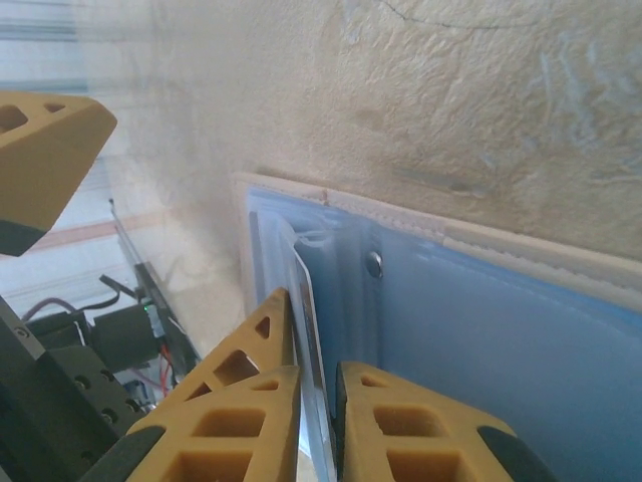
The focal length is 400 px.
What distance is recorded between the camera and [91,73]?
0.470 metres

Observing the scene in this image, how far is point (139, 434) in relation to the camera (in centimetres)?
6.2

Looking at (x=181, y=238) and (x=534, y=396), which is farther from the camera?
(x=181, y=238)

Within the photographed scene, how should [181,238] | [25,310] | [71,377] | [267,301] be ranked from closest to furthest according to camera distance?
[267,301]
[71,377]
[181,238]
[25,310]

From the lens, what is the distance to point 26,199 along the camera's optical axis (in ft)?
0.485

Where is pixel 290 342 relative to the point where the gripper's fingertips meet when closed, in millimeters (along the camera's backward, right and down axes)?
(-26, -9, -2)

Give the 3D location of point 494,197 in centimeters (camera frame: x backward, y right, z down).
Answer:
(-7.1, 3.2, -0.7)

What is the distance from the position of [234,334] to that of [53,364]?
79 millimetres

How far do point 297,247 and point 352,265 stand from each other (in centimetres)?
2.1

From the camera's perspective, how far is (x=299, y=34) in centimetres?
10.9

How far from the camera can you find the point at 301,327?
11.9 cm

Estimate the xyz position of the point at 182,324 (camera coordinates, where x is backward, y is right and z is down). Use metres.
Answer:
(-0.371, -0.129, 0.081)

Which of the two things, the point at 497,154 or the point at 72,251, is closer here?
the point at 497,154

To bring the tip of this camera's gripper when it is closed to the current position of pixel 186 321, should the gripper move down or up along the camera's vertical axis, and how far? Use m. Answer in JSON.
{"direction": "down", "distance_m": 0.040}

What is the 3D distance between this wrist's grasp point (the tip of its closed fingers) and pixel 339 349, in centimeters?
2.5

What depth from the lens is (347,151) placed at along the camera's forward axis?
0.103 m

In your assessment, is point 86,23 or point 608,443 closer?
point 608,443

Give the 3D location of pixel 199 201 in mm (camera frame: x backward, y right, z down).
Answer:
(-226, -68, -21)

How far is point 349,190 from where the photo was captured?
106mm

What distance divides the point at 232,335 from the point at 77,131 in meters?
0.097

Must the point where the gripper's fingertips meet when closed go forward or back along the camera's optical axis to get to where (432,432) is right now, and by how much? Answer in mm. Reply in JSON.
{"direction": "back", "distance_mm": 23}

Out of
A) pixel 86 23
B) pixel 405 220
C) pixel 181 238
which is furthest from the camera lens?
pixel 86 23

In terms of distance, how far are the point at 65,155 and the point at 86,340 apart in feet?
0.971

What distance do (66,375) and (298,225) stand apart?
0.330 ft

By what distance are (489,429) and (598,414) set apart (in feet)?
0.056

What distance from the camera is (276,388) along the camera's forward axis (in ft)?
0.261

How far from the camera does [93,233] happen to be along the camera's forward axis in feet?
2.186
